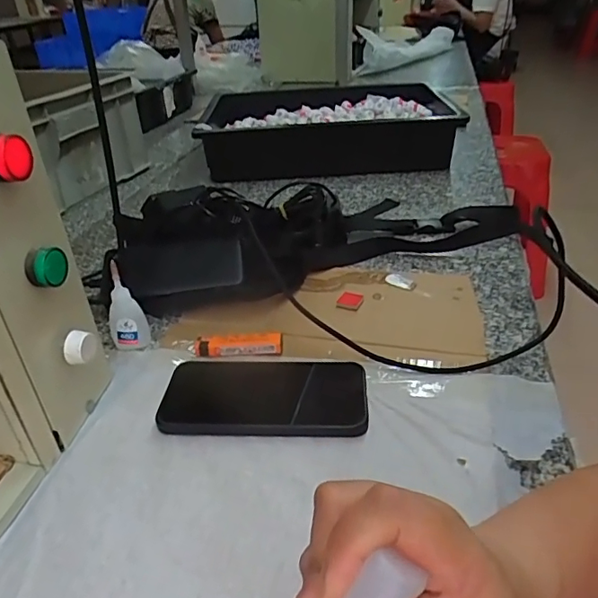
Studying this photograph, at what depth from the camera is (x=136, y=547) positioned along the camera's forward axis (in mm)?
325

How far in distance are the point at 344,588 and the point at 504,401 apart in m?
0.296

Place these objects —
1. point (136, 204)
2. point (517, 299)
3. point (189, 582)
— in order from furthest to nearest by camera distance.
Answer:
point (136, 204)
point (517, 299)
point (189, 582)

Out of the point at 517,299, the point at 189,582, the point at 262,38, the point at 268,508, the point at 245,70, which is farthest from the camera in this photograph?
the point at 262,38

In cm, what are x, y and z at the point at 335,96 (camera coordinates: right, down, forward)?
(7.5, -41.7, 106.5)

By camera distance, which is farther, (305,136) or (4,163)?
(305,136)

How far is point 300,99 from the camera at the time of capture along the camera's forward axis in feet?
3.549

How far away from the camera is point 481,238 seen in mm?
639

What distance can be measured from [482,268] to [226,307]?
0.990ft

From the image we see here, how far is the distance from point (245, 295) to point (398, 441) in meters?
0.237

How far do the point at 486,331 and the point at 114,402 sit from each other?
0.350 metres

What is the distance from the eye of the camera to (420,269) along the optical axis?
61.6cm

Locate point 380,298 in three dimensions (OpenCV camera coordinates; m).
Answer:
(0.087, 0.000, 0.557)

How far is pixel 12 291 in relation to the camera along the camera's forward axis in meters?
0.342

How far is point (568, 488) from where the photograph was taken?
294 mm

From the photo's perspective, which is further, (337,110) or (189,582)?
(337,110)

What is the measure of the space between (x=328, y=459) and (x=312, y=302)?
0.717 feet

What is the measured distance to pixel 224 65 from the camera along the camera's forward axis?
1561 mm

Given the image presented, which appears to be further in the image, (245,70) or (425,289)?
(245,70)

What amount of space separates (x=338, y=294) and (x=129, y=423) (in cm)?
25.7

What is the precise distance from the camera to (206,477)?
364 millimetres

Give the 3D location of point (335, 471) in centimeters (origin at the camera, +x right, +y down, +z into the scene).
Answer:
(2.5, 12.1, 36.1)

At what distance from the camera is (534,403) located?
0.419 m
